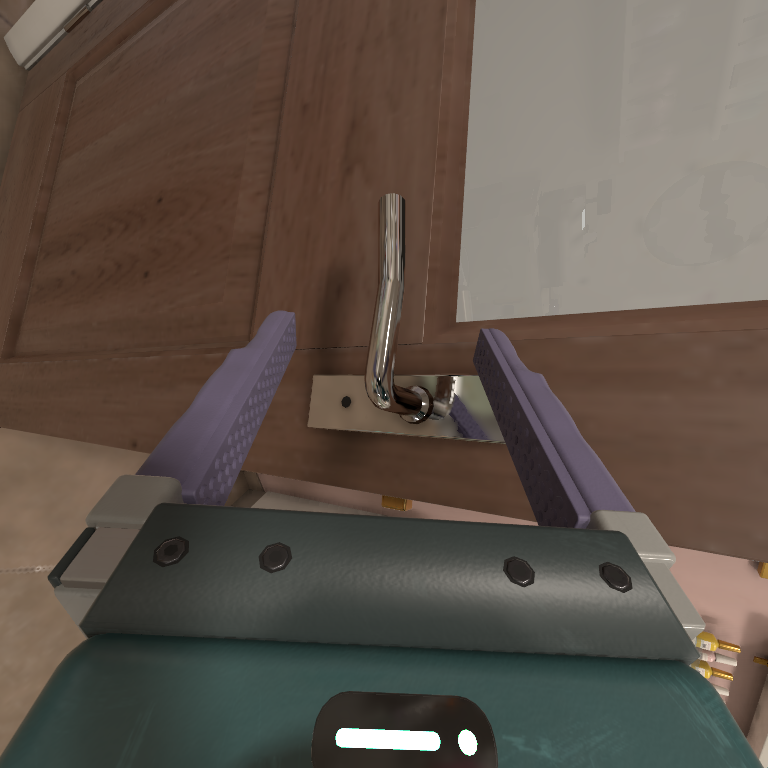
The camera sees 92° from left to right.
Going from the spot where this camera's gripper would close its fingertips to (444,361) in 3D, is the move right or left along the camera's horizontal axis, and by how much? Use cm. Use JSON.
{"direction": "right", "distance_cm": 3.9}

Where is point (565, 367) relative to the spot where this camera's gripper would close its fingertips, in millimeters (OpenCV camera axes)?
(101, 12, 43)

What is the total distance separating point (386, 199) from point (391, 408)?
0.120 meters

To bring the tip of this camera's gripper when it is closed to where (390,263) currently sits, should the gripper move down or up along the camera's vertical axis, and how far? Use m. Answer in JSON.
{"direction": "up", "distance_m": 0.044}

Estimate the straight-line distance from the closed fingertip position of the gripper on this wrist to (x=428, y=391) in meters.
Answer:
0.083

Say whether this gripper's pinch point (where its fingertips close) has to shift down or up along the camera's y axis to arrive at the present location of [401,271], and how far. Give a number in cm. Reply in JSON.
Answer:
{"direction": "up", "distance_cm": 4.0}

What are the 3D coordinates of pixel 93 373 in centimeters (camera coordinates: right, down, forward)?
(-36.7, -1.3, 46.9)

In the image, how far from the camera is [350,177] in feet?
1.026

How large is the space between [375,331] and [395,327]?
0.43 inches

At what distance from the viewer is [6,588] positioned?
818 mm

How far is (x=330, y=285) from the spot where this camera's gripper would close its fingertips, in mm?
156

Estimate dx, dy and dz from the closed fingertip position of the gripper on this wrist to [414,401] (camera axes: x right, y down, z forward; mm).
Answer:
(17, 32, 56)

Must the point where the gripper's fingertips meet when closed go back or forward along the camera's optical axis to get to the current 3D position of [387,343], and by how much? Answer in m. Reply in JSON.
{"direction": "forward", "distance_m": 0.028}

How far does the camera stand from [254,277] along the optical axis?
0.368 m

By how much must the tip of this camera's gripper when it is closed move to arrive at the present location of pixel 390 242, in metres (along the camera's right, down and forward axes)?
(0.002, -0.057, 0.038)

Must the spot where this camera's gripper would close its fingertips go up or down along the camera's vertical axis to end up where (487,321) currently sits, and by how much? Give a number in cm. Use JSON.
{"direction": "up", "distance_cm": 2.1}

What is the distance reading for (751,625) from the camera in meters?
0.764

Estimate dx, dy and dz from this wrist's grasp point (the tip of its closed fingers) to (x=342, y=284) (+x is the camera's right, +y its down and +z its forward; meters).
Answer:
(-0.035, -0.059, 0.131)

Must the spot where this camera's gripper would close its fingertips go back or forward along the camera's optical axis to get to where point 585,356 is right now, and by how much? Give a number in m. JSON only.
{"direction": "forward", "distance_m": 0.039}
